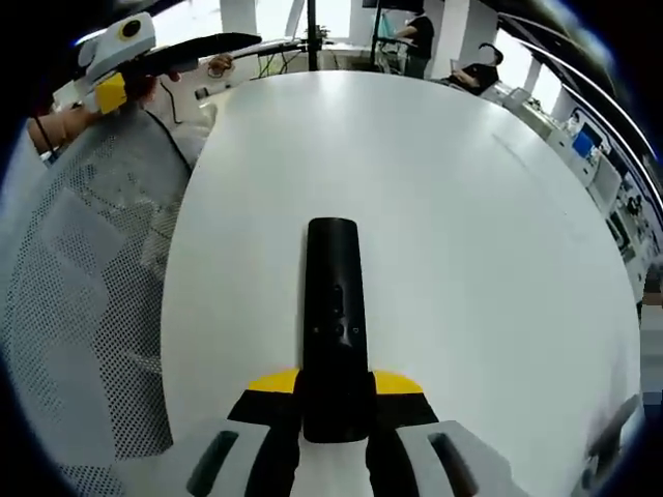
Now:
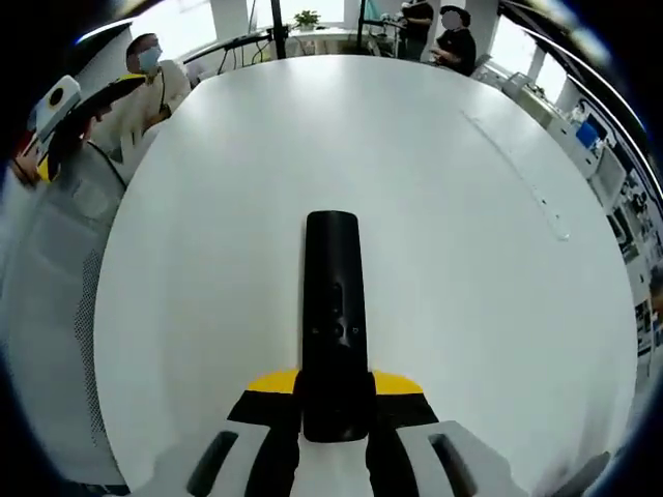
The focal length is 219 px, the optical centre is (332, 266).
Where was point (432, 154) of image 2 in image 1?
[494, 175]
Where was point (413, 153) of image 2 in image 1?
[483, 173]
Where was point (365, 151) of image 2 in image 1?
[454, 168]
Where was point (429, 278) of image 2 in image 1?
[520, 265]
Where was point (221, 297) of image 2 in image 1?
[392, 283]
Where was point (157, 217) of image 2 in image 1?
[264, 202]
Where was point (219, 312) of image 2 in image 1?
[393, 297]
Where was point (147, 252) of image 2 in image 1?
[260, 237]
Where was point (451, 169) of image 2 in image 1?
[508, 187]
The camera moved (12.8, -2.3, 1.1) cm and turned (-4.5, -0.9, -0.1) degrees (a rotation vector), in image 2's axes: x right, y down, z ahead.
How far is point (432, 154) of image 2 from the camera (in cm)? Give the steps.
In image 1: (494, 175)
Lens distortion: too large to triangulate
Depth by eye ~ 21.3 cm
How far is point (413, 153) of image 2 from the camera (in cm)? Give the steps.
In image 1: (483, 173)
Lens distortion: too large to triangulate
Depth by eye ~ 21.1 cm
